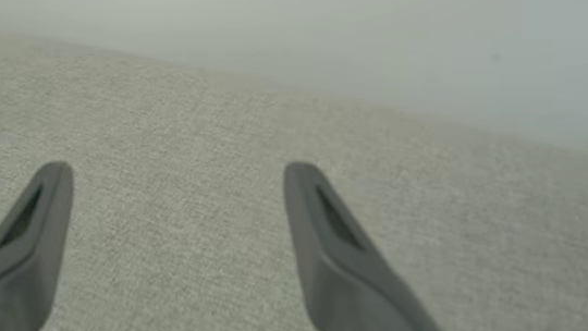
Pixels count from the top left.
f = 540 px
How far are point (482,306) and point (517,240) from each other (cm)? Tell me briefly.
~4.3 centimeters
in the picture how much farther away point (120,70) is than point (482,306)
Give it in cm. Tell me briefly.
by 12.9 centimeters
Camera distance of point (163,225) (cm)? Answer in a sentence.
I'd estimate 21.7 centimeters.
